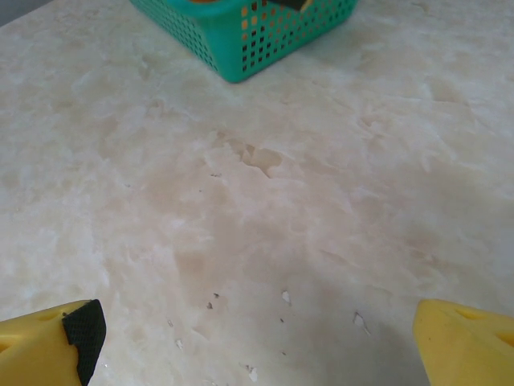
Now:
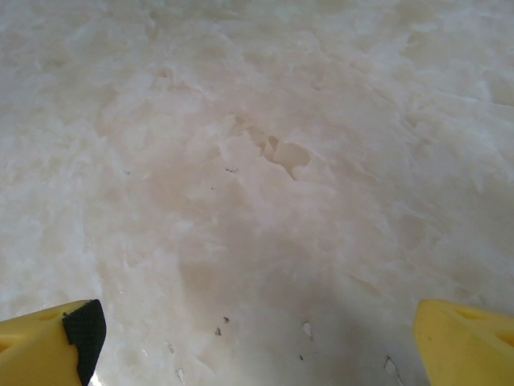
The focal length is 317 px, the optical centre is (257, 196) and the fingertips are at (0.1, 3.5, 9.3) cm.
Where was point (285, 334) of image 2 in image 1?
[267, 303]
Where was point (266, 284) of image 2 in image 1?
[249, 263]
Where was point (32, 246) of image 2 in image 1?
[49, 252]
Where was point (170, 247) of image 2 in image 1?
[166, 241]
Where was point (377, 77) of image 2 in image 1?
[335, 89]
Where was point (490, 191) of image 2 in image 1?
[436, 171]
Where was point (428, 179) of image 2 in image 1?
[383, 166]
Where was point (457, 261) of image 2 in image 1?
[411, 230]
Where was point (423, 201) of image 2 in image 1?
[380, 184]
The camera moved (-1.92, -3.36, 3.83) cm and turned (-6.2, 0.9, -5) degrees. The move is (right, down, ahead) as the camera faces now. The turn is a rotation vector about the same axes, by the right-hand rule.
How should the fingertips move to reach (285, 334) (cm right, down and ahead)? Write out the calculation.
Same point in image 1: (267, 303)
Lens distortion: small
With the camera's turn undone = (267, 303) rotated by (6.2, -0.9, 5) degrees = (254, 266)
Parallax in y = 266 - 334 = -68 px
Pixels from centre = 266 - 196 = 70 px
Depth = (focal length * move down - pixels from centre * move ahead) / parallax = (317 * (-3.36) - 70 * 3.83) / (-68) = (-1065.12 - 268.1) / (-68) = -1333.22 / (-68) = 19.6 cm
Right of the camera = (x - centre x) * depth / focal length = (285 - 257) * 19.6 / 317 = 1.7 cm
Down from the camera = (y - centre y) * depth / focal length = (334 - 196) * 19.6 / 317 = 8.5 cm
Offset = (right, down, depth) - fingertips = (1.7, 8.5, 19.6) - (0.1, 3.5, 9.3) = (1.6, 5.0, 10.3) cm
Between the fingers? no
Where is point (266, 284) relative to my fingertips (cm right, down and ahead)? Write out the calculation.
Same point in image 1: (249, 263)
Lens distortion: small
With the camera's turn undone = (249, 263) rotated by (6.2, -0.9, 5) degrees = (240, 227)
Parallax in y = 227 - 284 = -57 px
Pixels from centre = 227 - 196 = 31 px
Depth = (focal length * move down - pixels from centre * move ahead) / parallax = (317 * (-3.36) - 31 * 3.83) / (-57) = (-1065.12 - 118.73) / (-57) = -1183.85 / (-57) = 20.8 cm
Right of the camera = (x - centre x) * depth / focal length = (266 - 257) * 20.8 / 317 = 0.6 cm
Down from the camera = (y - centre y) * depth / focal length = (284 - 196) * 20.8 / 317 = 5.8 cm
Offset = (right, down, depth) - fingertips = (0.6, 5.8, 20.8) - (0.1, 3.5, 9.3) = (0.5, 2.3, 11.5) cm
Between the fingers? no
